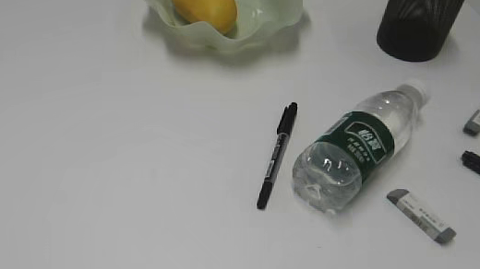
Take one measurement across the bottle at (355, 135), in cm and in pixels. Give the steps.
Actual span ≈ 5.2 cm
Edge pixels: (340, 120), (383, 162)
Apparent span = √((383 - 340)² + (162 - 120)²) = 60 px
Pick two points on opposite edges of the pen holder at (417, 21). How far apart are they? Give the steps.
Actual span ≈ 7.4 cm
Edge pixels: (385, 8), (449, 31)
Apparent span = √((449 - 385)² + (31 - 8)²) = 68 px
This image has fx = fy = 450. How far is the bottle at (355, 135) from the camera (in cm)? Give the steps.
Distance from the camera = focal length × actual span / apparent span = 450 × 5.2 / 60 = 39.0 cm
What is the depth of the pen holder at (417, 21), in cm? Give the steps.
Distance from the camera = focal length × actual span / apparent span = 450 × 7.4 / 68 = 49.0 cm
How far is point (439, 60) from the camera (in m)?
0.542
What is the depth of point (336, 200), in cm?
39.0
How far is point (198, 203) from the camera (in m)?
0.415
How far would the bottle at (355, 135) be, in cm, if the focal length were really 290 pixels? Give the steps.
Distance from the camera = focal length × actual span / apparent span = 290 × 5.2 / 60 = 25.1 cm
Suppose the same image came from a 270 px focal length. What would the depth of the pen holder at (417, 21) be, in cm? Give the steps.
Distance from the camera = focal length × actual span / apparent span = 270 × 7.4 / 68 = 29.4 cm
